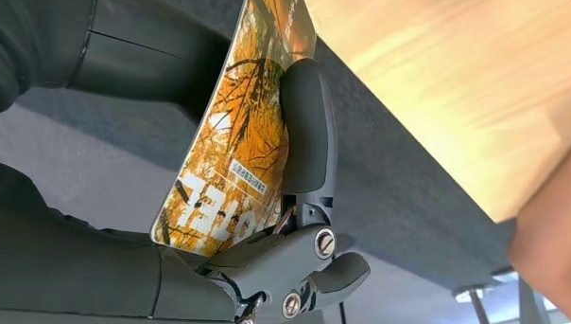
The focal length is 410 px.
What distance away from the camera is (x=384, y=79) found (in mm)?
287

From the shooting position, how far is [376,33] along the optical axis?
0.834 feet

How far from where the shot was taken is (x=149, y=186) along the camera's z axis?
1765mm

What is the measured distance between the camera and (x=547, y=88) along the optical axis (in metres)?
0.313

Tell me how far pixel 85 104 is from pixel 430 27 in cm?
130.7

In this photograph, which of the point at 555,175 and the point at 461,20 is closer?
the point at 461,20

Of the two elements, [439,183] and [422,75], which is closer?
[422,75]

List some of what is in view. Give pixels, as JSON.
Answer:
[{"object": "ID card", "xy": [243, 134]}]

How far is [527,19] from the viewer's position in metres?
0.257

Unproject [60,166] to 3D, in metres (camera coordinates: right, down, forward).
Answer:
(-0.892, 0.018, 1.586)

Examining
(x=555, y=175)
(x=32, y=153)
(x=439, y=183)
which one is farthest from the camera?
(x=439, y=183)

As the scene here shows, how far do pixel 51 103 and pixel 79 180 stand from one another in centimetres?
47.5

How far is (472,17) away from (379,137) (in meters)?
1.397

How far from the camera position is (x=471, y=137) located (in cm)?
35.9

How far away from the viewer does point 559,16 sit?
258 mm

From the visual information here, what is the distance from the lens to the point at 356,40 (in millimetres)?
257

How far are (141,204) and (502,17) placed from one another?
1.842m

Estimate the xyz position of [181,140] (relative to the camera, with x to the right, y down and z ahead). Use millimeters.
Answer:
(-393, -79, 1524)
